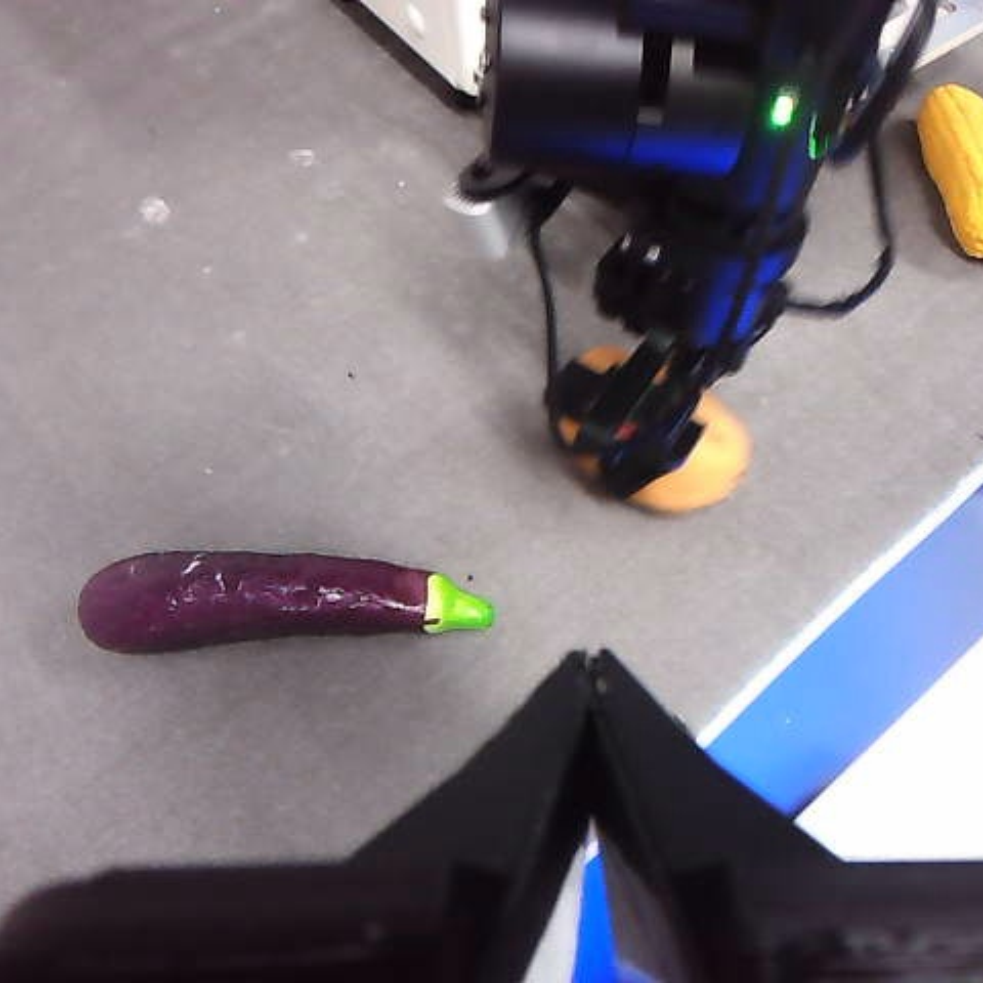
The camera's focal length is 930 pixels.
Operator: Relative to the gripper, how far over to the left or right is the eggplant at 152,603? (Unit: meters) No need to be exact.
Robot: That's 0.18 meters left.
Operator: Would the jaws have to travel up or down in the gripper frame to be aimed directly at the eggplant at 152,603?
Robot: It's down.
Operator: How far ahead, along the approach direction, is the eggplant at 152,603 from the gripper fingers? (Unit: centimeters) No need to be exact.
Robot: 23 centimeters ahead.
